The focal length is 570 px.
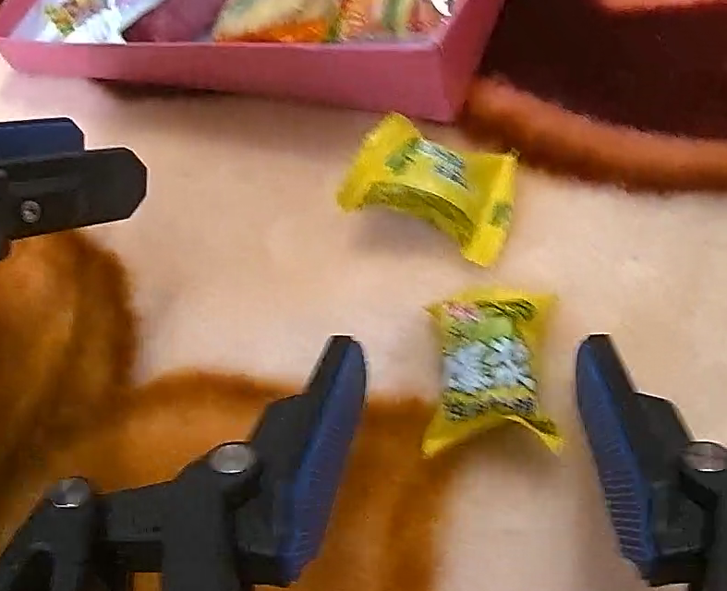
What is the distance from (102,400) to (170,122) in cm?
10.7

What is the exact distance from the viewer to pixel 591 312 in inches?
5.11

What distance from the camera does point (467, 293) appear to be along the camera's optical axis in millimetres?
142

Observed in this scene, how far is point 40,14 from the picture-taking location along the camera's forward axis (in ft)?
0.894

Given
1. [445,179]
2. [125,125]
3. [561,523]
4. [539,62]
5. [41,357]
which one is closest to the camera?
[561,523]

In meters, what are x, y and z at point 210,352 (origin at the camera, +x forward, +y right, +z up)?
(0.161, -0.045, -0.017)

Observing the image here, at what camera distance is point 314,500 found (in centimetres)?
8.4

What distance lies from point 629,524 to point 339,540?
0.076 metres

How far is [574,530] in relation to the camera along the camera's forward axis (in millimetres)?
114

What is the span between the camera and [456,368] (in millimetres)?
119

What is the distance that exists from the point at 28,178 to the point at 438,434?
0.110 meters

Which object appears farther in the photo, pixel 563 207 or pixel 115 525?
pixel 563 207

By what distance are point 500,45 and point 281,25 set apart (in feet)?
0.239

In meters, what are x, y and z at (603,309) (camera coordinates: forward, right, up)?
(0.129, 0.058, -0.005)

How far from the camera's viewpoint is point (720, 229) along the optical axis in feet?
0.410

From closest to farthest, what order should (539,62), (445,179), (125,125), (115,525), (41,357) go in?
1. (115,525)
2. (445,179)
3. (539,62)
4. (41,357)
5. (125,125)

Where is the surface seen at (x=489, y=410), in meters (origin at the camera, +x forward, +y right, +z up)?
(0.115, 0.025, -0.024)

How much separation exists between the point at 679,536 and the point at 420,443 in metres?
0.074

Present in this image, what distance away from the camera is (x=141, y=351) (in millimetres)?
170

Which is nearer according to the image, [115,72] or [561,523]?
[561,523]

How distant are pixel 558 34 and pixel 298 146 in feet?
0.308

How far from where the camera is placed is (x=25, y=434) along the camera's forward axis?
0.173 metres

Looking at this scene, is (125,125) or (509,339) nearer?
(509,339)
